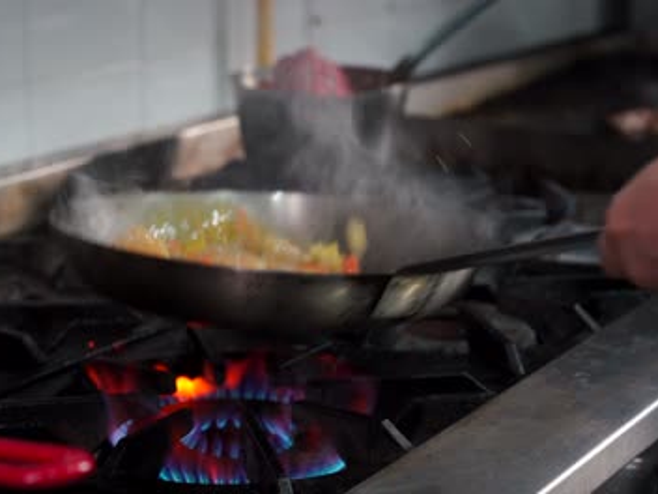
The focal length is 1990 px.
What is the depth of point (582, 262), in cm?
153.9
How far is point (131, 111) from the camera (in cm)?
177.3
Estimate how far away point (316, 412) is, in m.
1.24
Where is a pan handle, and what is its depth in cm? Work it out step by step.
Pixel: (503, 255)
Opposite edges: (397, 274), (599, 236)
Span in the image = √((599 - 397)² + (274 - 236)²) = 206 px
Real span ≈ 12.3 cm
Distance = focal length · real span / span in the image = 1990 · 12.3 / 206 = 118.8 cm
